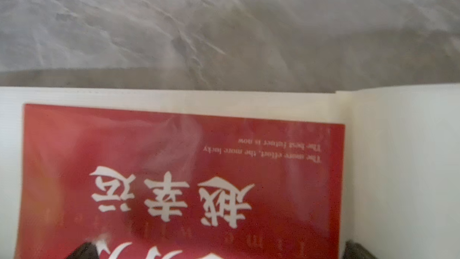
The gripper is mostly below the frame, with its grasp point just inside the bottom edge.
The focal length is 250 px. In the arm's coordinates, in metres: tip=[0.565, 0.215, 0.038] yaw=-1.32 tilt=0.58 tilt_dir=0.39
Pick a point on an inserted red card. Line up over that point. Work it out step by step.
Inserted red card: pixel (203, 201)
Going straight down, the gripper lands at: (222, 247)
Offset right in the image: about -0.008 m
Offset up in the image: about 0.017 m
Image right, in the arm's axes = (cos(yaw), sin(yaw)) = (cos(-1.32), sin(-1.32)) = (0.248, -0.969)
Image up, in the arm's axes = (-sin(yaw), cos(yaw)) = (0.969, 0.248)
Move = offset right * image right + offset up * image up = -0.008 * (0.248, -0.969) + 0.017 * (0.969, 0.248) = (0.014, 0.012) m
Goal = tip + move = (0.565, 0.215) + (0.014, 0.012) = (0.579, 0.227) m
Distance to move = sqrt(0.014^2 + 0.012^2) = 0.018 m
Lined up to begin with (within 0.02 m)? 0.018 < 0.02, so yes
